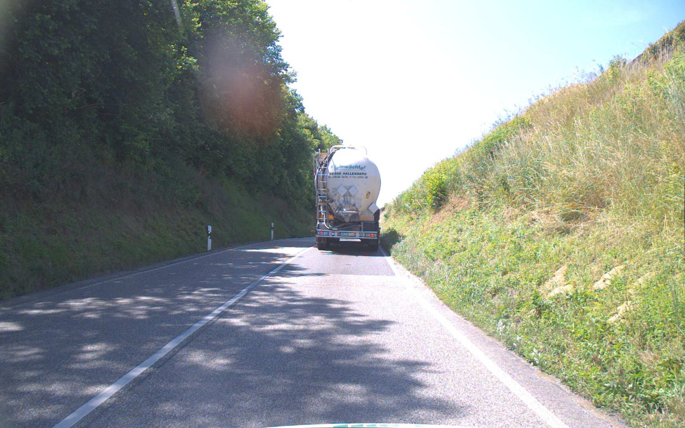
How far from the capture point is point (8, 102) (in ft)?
53.3

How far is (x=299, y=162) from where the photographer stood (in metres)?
51.8

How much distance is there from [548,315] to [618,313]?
3.80 feet

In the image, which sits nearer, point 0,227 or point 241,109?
point 0,227

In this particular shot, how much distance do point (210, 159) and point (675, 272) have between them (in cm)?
2799

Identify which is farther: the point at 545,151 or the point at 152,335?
the point at 545,151

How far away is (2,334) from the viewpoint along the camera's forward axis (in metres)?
6.89

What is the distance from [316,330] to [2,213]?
8.29m

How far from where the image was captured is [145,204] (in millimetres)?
20122

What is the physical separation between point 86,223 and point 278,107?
19.8 metres

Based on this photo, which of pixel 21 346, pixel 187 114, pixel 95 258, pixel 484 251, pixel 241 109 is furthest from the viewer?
pixel 241 109

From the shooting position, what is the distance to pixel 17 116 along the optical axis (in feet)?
52.6

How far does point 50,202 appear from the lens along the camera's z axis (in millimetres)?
14432

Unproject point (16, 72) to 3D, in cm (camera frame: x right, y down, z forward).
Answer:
(-870, -346, 1513)

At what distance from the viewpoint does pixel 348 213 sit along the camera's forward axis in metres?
20.9

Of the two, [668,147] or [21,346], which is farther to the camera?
[668,147]

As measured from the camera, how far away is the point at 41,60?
1515cm

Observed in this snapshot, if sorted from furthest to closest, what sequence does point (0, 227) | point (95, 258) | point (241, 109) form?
1. point (241, 109)
2. point (95, 258)
3. point (0, 227)

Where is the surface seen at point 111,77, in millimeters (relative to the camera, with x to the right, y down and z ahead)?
(-8826, -4716, 21454)

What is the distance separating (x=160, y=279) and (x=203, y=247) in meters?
10.7

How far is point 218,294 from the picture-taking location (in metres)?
10.2

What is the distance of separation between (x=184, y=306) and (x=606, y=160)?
23.0 feet

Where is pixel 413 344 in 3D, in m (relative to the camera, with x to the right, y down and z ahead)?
(0.74, 1.45, 6.56)
